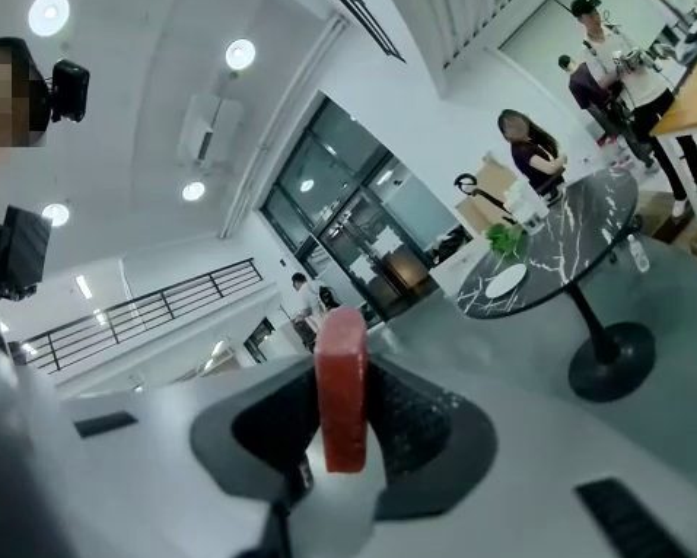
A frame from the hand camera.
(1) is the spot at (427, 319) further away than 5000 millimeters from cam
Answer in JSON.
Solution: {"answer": false}
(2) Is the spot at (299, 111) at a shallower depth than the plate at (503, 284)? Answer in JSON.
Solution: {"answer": false}
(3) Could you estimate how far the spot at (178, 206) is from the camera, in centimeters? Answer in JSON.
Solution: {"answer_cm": 504.0}
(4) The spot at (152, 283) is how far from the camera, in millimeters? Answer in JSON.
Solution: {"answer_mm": 4144}
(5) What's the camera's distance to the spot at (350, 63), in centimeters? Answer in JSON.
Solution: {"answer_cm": 293.6}
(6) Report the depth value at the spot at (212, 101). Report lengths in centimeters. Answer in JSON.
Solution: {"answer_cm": 289.5}
